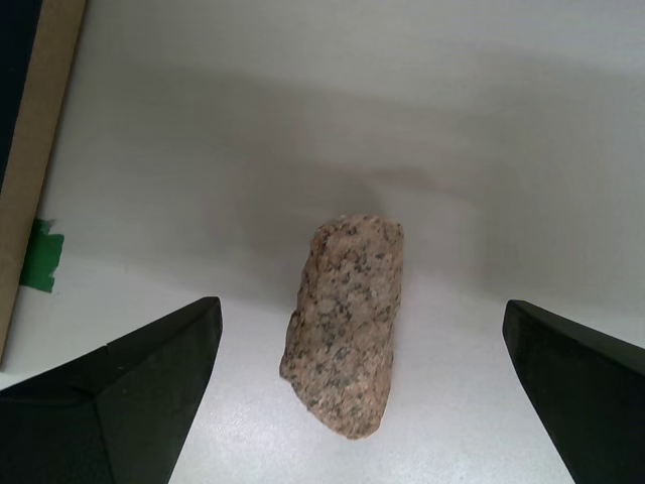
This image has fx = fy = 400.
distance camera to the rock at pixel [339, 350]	10.3 cm
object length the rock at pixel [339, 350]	5.7 cm
